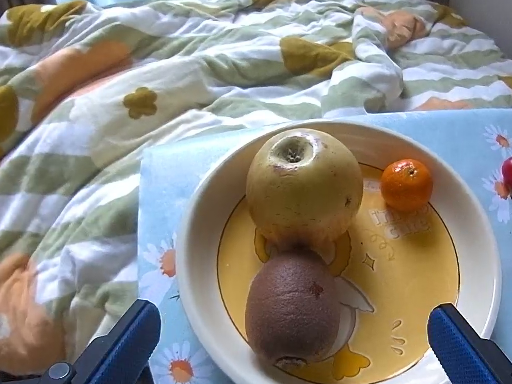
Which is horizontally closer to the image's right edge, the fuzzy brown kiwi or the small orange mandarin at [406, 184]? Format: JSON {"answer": "the small orange mandarin"}
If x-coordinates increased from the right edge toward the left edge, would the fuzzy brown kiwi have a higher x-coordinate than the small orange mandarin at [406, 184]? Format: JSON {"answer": "yes"}
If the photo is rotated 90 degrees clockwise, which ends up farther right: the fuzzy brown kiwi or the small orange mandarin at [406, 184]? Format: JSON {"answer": "the small orange mandarin"}
